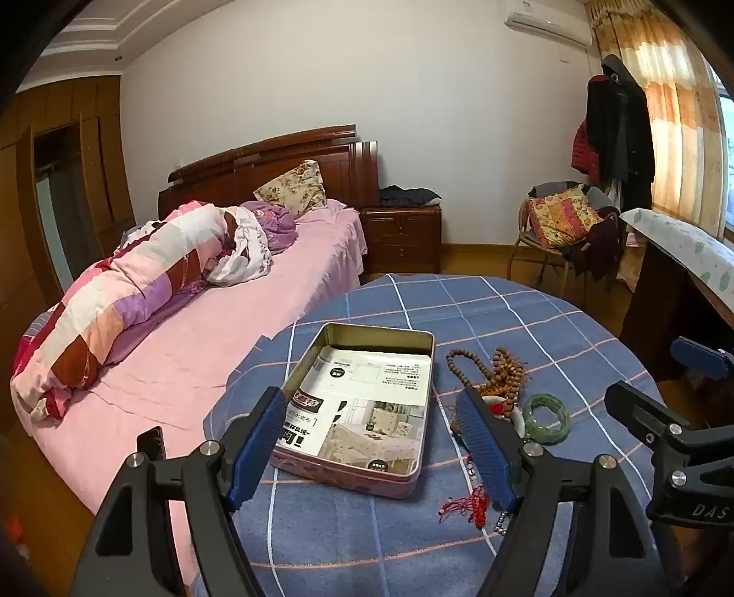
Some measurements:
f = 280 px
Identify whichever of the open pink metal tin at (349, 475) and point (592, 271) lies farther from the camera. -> point (592, 271)
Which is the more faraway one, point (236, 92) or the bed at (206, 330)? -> point (236, 92)
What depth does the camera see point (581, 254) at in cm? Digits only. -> 107.5
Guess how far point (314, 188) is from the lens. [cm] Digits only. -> 168.4
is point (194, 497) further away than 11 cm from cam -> No.
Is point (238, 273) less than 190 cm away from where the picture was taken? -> Yes.
